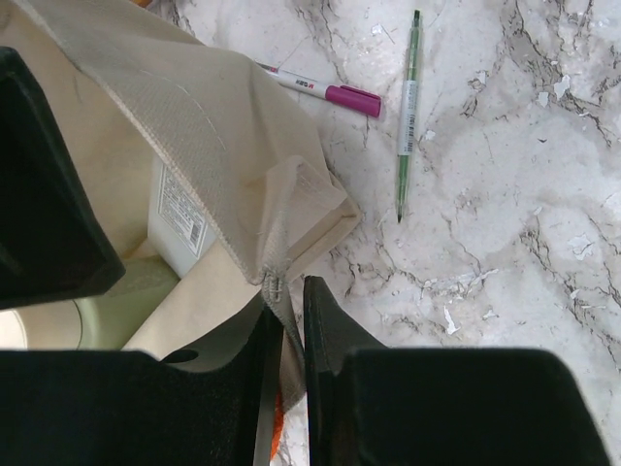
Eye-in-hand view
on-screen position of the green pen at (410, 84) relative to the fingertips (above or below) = above
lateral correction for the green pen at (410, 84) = right
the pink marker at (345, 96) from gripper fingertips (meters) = 0.169
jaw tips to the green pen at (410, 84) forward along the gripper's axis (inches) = 6.1
